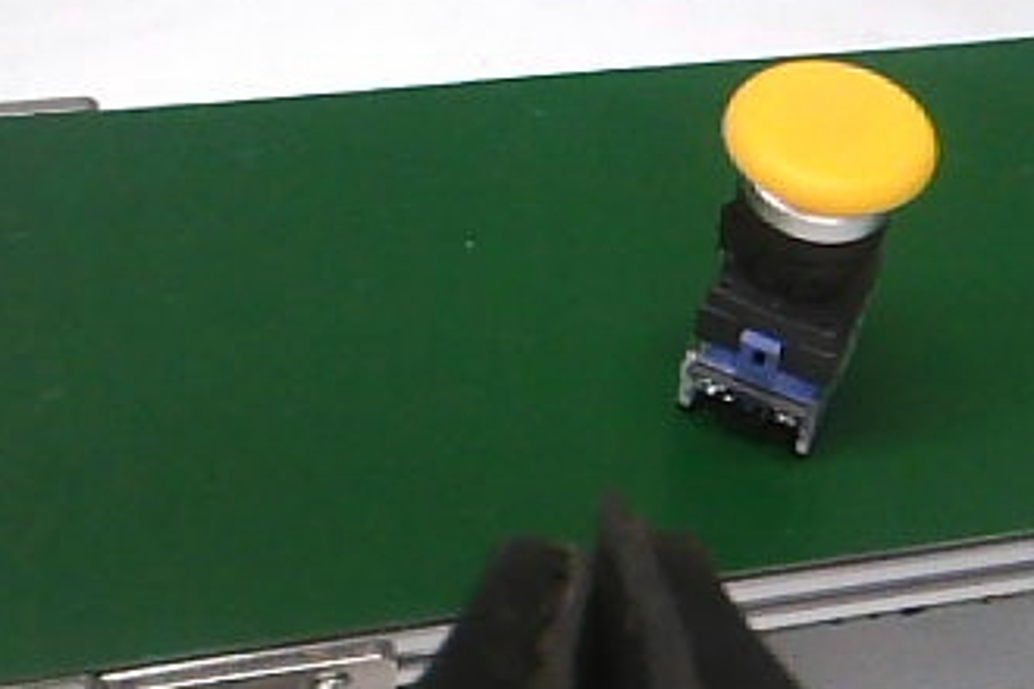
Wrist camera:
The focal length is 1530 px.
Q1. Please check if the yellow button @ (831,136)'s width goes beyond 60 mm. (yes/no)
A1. no

